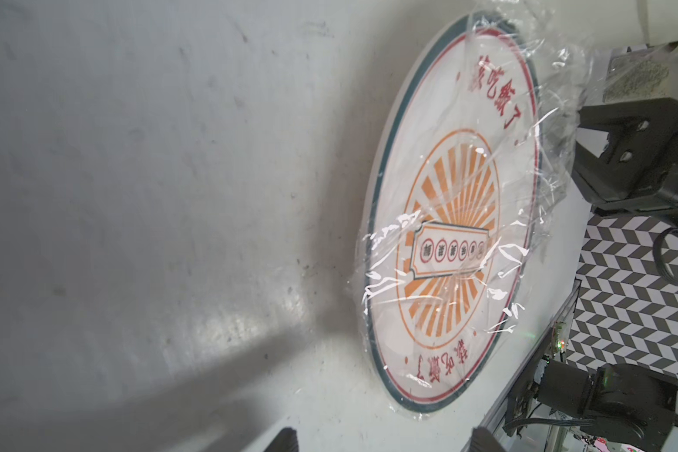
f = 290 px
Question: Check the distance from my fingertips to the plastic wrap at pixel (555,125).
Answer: 21.2cm.

